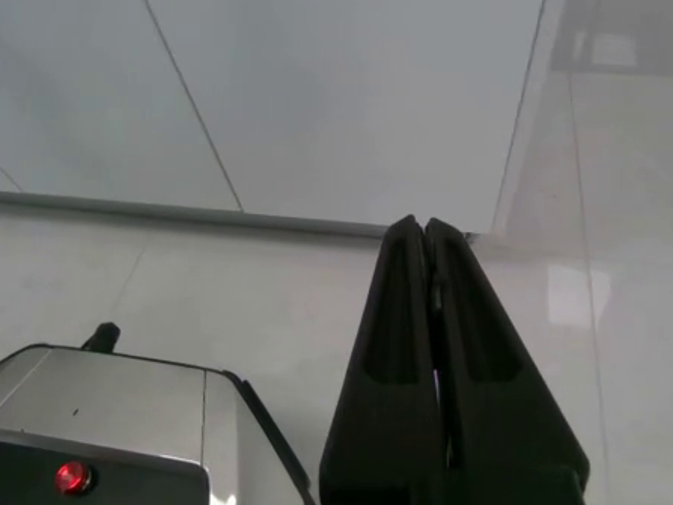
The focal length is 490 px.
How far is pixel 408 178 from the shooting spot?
625mm

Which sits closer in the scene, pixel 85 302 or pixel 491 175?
pixel 491 175

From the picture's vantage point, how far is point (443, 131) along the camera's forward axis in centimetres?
55.2

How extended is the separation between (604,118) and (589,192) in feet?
0.621

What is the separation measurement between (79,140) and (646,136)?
37.13 inches

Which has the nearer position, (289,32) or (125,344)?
(289,32)

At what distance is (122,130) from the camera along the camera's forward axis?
2.223ft

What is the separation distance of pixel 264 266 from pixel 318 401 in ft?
0.797

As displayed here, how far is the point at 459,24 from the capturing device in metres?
0.447

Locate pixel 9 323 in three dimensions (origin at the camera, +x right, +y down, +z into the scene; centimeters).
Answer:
(-50.7, 11.1, 82.7)

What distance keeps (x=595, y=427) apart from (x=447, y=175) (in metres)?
0.374

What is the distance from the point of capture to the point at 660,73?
3.043 feet

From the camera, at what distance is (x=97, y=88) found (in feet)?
2.061

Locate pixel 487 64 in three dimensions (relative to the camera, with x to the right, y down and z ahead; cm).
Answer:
(15.0, -18.7, 47.2)

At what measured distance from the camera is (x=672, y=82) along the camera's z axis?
0.915 meters

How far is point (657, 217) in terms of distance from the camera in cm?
76.0

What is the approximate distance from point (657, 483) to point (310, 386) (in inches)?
17.74

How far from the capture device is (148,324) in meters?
0.784

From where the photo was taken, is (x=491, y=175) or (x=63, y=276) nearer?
(x=491, y=175)

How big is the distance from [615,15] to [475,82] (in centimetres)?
73.8

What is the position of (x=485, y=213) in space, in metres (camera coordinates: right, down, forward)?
(0.202, -0.053, 0.648)
